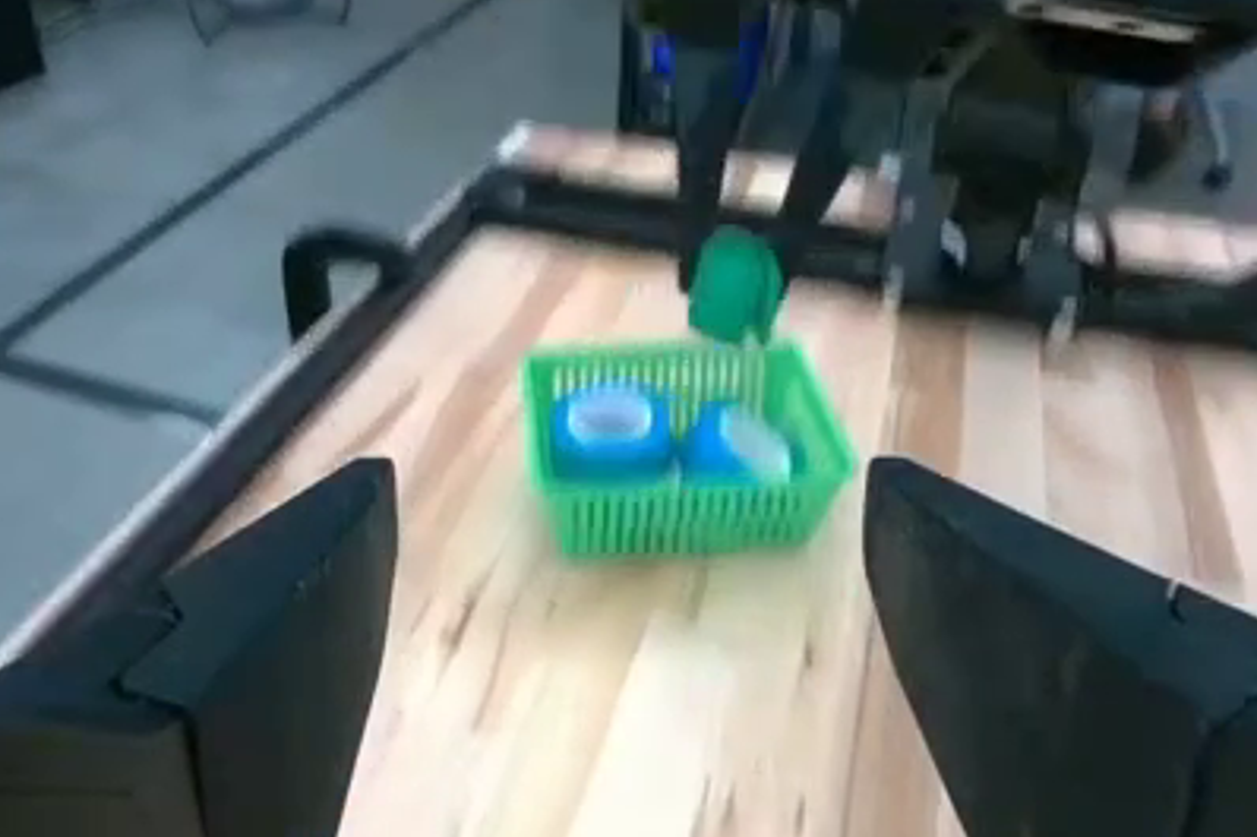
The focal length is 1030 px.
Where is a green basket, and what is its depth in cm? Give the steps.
Position in the image: (667, 516)
Opposite edges: (530, 452), (849, 443)
Size in the image = √((849 − 530)² + (452 − 443)²) = 319 px
Real size ≈ 15.4 cm
Depth = focal length × real size / size in the image = 1030 × 15.4 / 319 = 49.7 cm
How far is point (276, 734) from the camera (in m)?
0.071
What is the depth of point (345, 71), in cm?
355.0
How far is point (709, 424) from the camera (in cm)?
51.8
